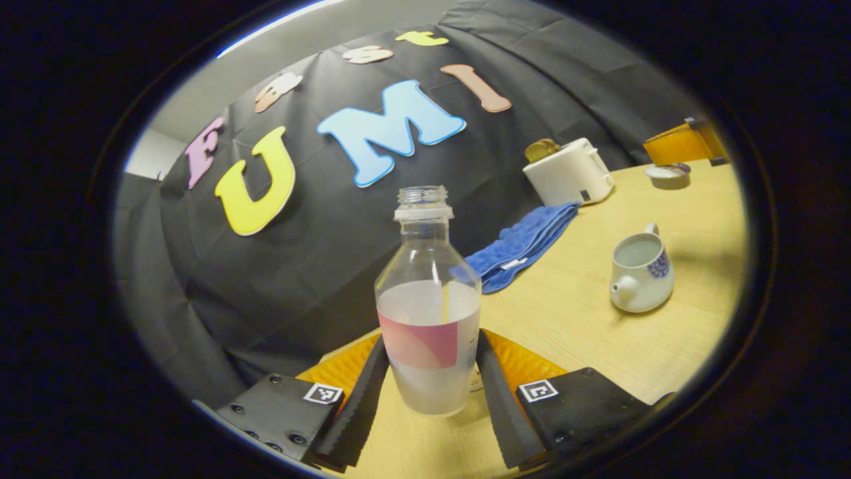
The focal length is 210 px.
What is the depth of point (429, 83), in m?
0.539
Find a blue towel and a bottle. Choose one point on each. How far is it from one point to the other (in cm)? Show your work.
Blue towel: pixel (524, 241), depth ≈ 46.5 cm
Bottle: pixel (427, 283), depth ≈ 10.0 cm
Offset in the image plane ≈ 23.2 cm
Depth offset = 46.5 − 10.0 = 36.5 cm
Total distance = √(offset in the image plane² + depth offset²) = √(23.2² + 36.5²) = 43.2 cm
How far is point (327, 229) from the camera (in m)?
0.536
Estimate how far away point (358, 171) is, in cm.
53.8
